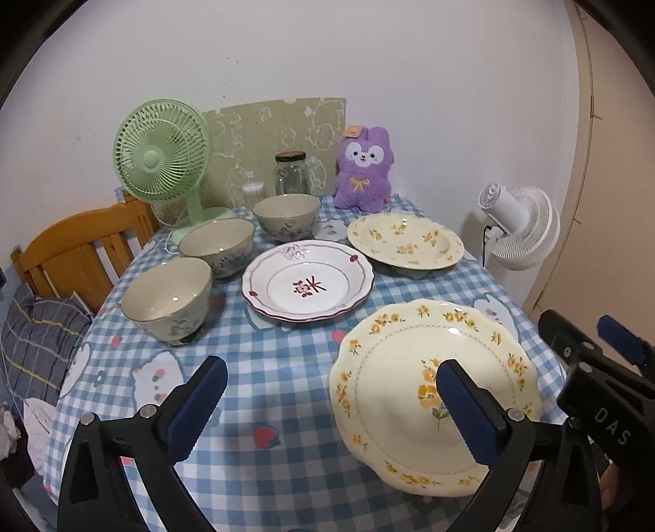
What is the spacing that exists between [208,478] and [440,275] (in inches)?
15.96

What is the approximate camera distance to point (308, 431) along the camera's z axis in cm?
19.9

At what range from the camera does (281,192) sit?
53.7 centimetres

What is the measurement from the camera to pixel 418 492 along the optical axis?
12.2cm

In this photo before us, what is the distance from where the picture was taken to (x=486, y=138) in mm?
597

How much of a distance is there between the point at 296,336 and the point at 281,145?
1.631 ft

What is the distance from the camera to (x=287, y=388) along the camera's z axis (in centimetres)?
23.5

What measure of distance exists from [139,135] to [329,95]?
441 millimetres

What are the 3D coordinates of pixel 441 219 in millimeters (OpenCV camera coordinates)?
(373, -223, 767)

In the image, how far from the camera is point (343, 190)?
56.0 cm

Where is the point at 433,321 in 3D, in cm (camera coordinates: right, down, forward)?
(11.8, 4.0, 27.2)

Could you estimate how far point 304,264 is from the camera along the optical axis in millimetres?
390

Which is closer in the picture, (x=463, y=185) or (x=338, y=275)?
(x=338, y=275)

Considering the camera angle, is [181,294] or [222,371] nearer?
[222,371]

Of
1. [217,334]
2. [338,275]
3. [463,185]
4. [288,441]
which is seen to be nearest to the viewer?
[288,441]

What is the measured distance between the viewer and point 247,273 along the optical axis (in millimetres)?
334

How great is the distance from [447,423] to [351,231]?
330 millimetres
